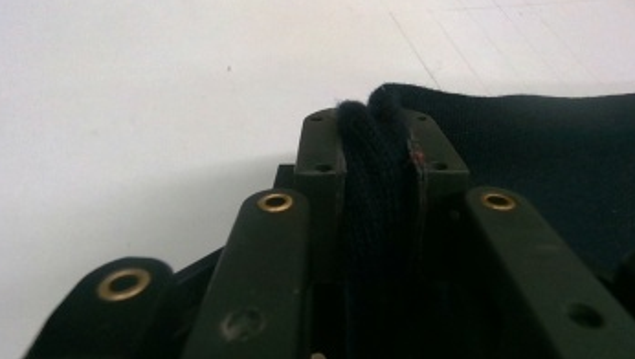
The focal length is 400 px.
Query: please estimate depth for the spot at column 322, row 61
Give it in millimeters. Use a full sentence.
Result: The spot at column 322, row 61 is at a depth of 214 mm.
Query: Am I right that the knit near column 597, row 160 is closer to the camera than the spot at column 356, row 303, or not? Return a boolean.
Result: False
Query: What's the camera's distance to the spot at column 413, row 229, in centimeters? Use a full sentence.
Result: From the viewpoint of this photo, the spot at column 413, row 229 is 8.6 cm away.
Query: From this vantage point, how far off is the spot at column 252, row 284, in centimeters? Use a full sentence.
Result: Along the camera's viewing axis, the spot at column 252, row 284 is 5.7 cm out.
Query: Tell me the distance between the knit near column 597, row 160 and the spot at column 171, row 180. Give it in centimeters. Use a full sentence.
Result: distance from the knit near column 597, row 160 to the spot at column 171, row 180 is roughly 19.8 cm
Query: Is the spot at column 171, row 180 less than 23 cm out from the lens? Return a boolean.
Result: True
